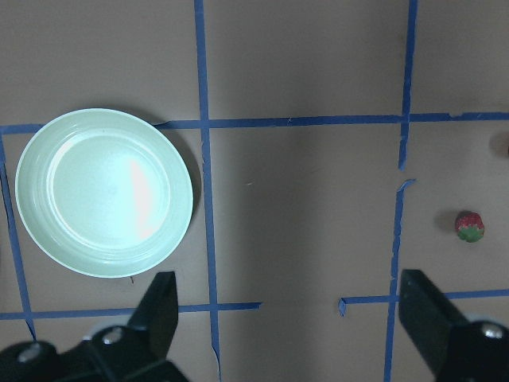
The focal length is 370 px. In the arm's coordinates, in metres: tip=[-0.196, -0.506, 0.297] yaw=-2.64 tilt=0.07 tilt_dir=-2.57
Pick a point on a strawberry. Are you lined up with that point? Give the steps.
Strawberry: at (469, 226)
Going straight down, the gripper lands at: (258, 172)
Gap right in the image ≈ 0.254 m
Gap up in the image ≈ -0.070 m
Image right, in the arm's axes = (cos(yaw), sin(yaw)) = (cos(-2.64), sin(-2.64)) = (-0.877, -0.481)
Image up, in the arm's axes = (-sin(yaw), cos(yaw)) = (0.481, -0.877)
Move = gap right × image right + gap up × image up = 0.254 × (-0.877, -0.481) + (-0.070) × (0.481, -0.877) = (-0.256, -0.061) m
New position = tip + move = (-0.196, -0.506) + (-0.256, -0.061) = (-0.452, -0.567) m
Length of the move = √((-0.256)² + (-0.061)²) = 0.263 m
Lined up (within 0.02 m)? 0.263 ≥ 0.02, so no
